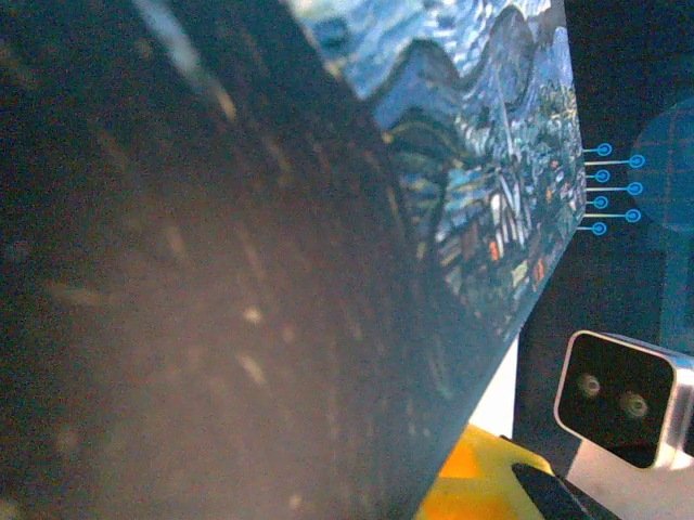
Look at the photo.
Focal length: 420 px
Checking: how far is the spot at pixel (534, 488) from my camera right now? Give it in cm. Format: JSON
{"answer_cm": 5.6}
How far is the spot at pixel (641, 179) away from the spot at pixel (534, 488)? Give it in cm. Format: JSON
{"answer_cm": 64.5}
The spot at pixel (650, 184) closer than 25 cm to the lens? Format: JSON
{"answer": false}
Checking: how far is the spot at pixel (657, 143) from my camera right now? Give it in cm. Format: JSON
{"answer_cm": 55.3}
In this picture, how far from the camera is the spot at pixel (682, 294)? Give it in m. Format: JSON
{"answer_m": 0.542}
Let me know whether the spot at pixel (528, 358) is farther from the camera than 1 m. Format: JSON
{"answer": false}
